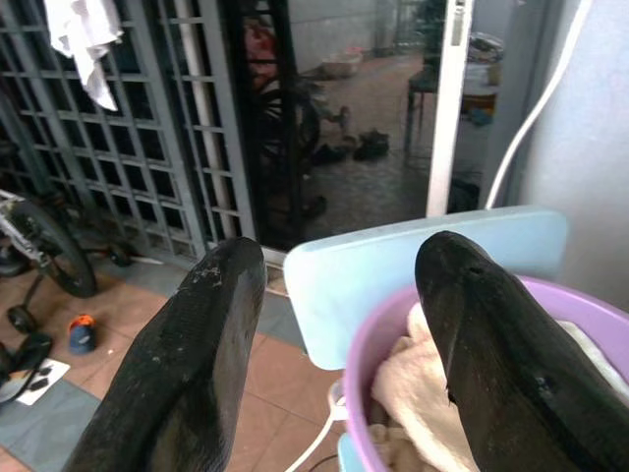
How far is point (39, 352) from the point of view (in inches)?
45.89

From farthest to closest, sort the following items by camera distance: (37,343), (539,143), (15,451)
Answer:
(37,343)
(15,451)
(539,143)

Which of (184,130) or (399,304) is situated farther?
(184,130)

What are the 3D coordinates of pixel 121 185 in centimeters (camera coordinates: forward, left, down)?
(138.8, 69.0, -18.2)

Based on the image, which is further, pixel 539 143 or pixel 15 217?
pixel 15 217

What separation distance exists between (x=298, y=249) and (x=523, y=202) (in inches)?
22.25

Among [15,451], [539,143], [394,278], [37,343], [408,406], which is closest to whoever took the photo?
[408,406]

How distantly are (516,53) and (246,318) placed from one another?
731mm

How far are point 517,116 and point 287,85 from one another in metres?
0.568

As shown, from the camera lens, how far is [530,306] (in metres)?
0.068

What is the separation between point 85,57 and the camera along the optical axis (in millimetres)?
1088

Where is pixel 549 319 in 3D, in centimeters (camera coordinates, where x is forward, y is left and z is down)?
(6.6, -3.9, 1.4)

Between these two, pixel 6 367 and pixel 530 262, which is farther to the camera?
pixel 6 367

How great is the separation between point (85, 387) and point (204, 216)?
0.579 m

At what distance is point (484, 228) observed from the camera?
43.3cm

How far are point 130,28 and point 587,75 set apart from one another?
1014 mm

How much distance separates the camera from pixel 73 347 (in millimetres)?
1159

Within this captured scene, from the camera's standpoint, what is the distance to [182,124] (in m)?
1.088

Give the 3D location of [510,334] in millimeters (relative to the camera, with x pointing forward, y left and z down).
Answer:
(64, -31, 16)

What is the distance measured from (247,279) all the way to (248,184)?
1.033 m

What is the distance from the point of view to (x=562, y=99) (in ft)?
2.210

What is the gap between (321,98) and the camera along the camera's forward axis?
3.321ft

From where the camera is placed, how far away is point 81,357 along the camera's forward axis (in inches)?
45.57
